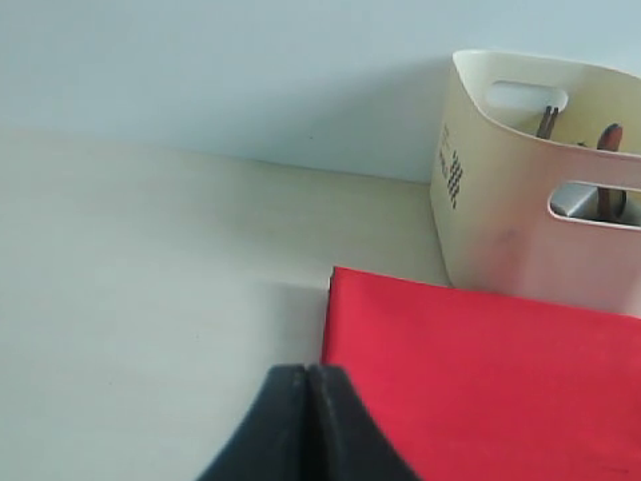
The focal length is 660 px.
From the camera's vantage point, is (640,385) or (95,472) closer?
(95,472)

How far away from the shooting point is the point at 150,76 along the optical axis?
25.17 inches

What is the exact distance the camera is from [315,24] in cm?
60.1

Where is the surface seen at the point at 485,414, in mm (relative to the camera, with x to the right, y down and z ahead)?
(97, 103, 393)

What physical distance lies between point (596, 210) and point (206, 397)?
0.304 meters

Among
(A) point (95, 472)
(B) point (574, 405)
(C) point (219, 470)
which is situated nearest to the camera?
(C) point (219, 470)

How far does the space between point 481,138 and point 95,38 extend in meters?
0.382

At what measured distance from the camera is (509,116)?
647 mm

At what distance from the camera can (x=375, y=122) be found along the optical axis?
0.650 meters

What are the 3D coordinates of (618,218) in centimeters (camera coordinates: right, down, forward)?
(21.3, -1.6, 47.8)

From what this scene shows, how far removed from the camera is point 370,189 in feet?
2.194

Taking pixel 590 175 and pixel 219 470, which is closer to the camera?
pixel 219 470

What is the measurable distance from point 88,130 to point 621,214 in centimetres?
50.4

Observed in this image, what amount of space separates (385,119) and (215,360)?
0.332 m

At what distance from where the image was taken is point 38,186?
22.80 inches

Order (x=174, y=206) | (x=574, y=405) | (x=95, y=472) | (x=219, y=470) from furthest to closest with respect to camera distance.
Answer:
(x=174, y=206) → (x=574, y=405) → (x=95, y=472) → (x=219, y=470)

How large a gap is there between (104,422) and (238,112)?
0.374m

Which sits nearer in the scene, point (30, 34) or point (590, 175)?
point (590, 175)

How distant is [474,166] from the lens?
18.68 inches

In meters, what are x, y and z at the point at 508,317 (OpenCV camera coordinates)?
(0.133, 0.054, 0.470)

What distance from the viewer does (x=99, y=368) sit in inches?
15.54

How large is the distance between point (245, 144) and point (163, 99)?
9.2 centimetres

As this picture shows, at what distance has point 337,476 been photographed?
0.263 ft
